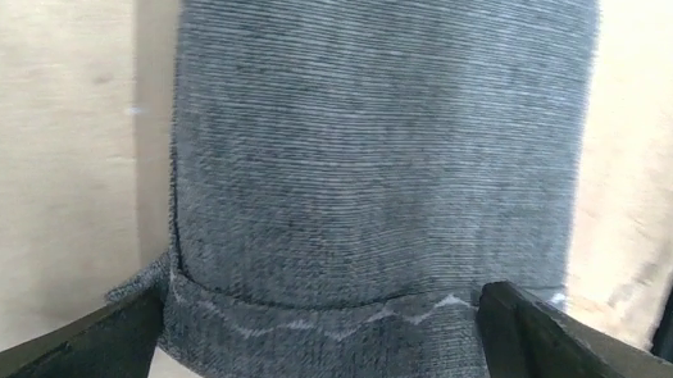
1. Along the gripper's forward direction, how far do the fingertips have left to the cloth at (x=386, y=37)?
4.5 cm.
2. Looking at the image, how far left or right of the fingertips is the cloth?
Right by 1.6 cm.
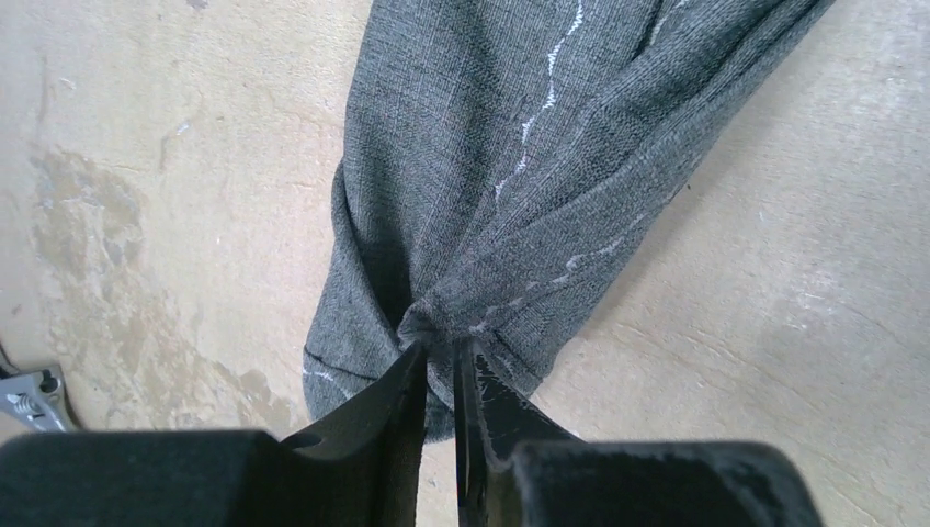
3. Along the gripper's forward direction, how far do the fingertips have left to the cloth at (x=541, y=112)?
6.1 cm.
4. Looking at the image, how far left or right of the fingertips is the cloth?
Right by 3.1 cm.
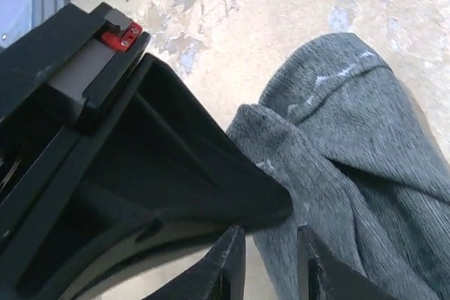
5. Along the gripper's forward direction, how far do the fingertips have left to the cloth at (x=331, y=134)?
3.6 cm.
6. Looking at the image, how far left or right of the fingertips is the cloth?
Right by 2.3 cm.
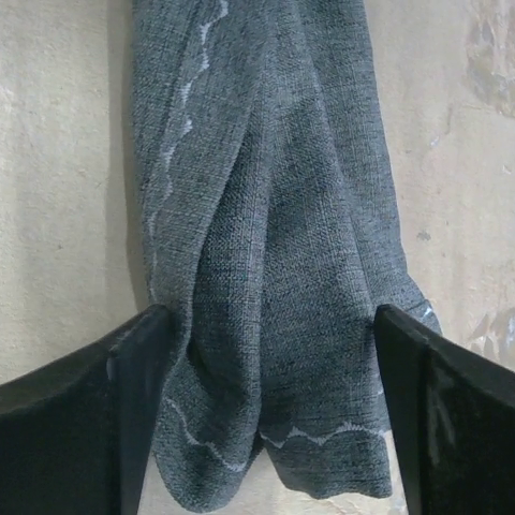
7. Along the gripper's forward direction, how far do the fingertips have left to the cloth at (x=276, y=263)?
2.1 cm.
